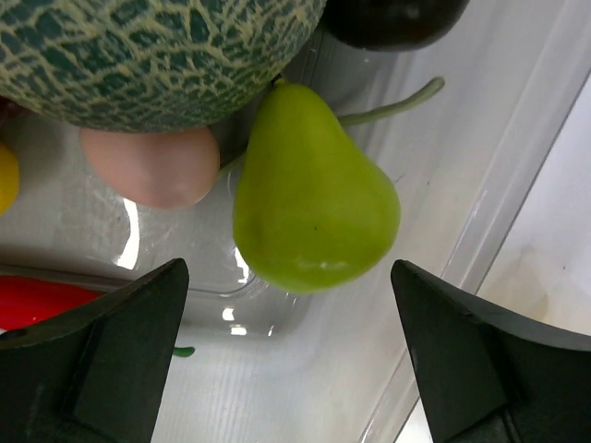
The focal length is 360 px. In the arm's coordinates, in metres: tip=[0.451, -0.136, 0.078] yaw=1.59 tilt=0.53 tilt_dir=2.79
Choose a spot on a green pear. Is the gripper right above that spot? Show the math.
Green pear: pixel (314, 194)
Spot straight below the gripper: (292, 271)
Gap right in the image ≈ 0.009 m
Gap up in the image ≈ 0.034 m
Image right, in the arm's axes = (cos(yaw), sin(yaw)) = (cos(1.59), sin(1.59)) = (-0.019, 1.000)
Image up, in the arm's axes = (-sin(yaw), cos(yaw)) = (-1.000, -0.019)
Move = gap right · image right + gap up · image up = 0.009 · (-0.019, 1.000) + 0.034 · (-1.000, -0.019) = (-0.034, 0.008) m
Goal = tip + move = (0.451, -0.136) + (-0.034, 0.008) = (0.417, -0.128) m
Distance to move = √((-0.034)² + 0.008²) = 0.035 m
Lined up (within 0.02 m)? 0.035 ≥ 0.02, so no
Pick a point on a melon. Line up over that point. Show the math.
Melon: pixel (138, 55)
Spot straight below the gripper: (292, 271)
Gap right in the image ≈ -0.041 m
Gap up in the image ≈ 0.078 m
Image right, in the arm's axes = (cos(yaw), sin(yaw)) = (cos(1.59), sin(1.59)) = (-0.019, 1.000)
Image up, in the arm's axes = (-sin(yaw), cos(yaw)) = (-1.000, -0.019)
Move = gap right · image right + gap up · image up = -0.041 · (-0.019, 1.000) + 0.078 · (-1.000, -0.019) = (-0.077, -0.042) m
Goal = tip + move = (0.451, -0.136) + (-0.077, -0.042) = (0.374, -0.178) m
Distance to move = √((-0.077)² + (-0.042)²) = 0.088 m
Lined up already (within 0.02 m)? 0.088 ≥ 0.02, so no
